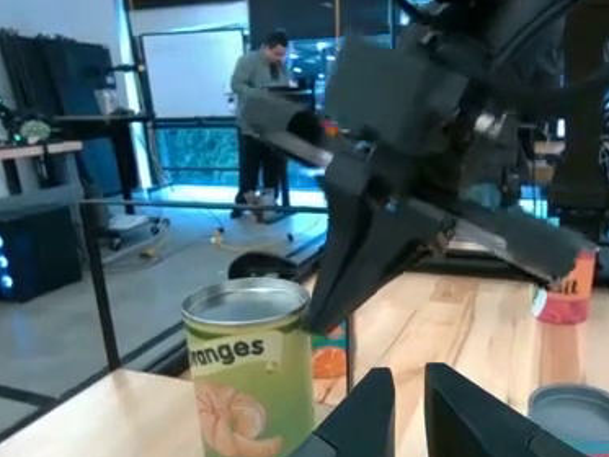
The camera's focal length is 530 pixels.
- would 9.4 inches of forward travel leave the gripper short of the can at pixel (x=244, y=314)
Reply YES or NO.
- NO
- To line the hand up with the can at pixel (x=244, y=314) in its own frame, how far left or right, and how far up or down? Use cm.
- 6.8 centimeters to the left, 4.5 centimeters down
